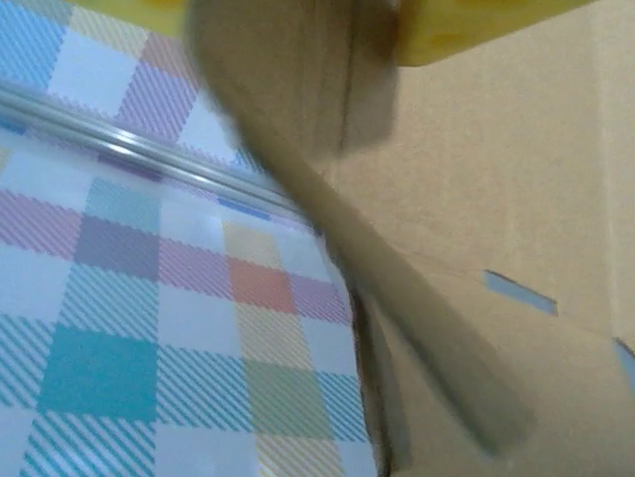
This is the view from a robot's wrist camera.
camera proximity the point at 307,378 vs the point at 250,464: The point at 250,464.
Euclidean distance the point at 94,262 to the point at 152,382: 0.155 m.
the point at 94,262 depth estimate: 0.523 m.
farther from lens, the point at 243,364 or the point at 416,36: The point at 243,364.
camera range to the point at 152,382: 0.440 m.
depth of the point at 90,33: 0.639 m.
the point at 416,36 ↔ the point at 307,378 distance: 0.500 m.
